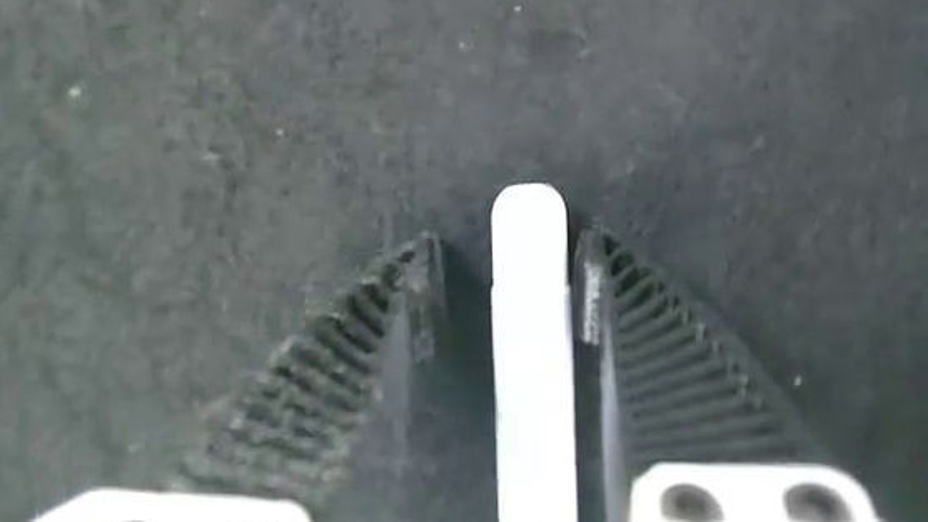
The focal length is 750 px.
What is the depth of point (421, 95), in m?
0.118
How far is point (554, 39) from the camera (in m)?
0.117
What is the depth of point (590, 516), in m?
0.122
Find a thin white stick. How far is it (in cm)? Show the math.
Pixel: (531, 356)
Edges: (495, 379), (573, 376)
Size in pixels = √((573 - 495)² + (379 - 376)²) = 78 px
Actual size ≈ 1.2 cm
Distance = focal length × actual size / size in pixels = 750 × 1.2 / 78 = 11.5 cm
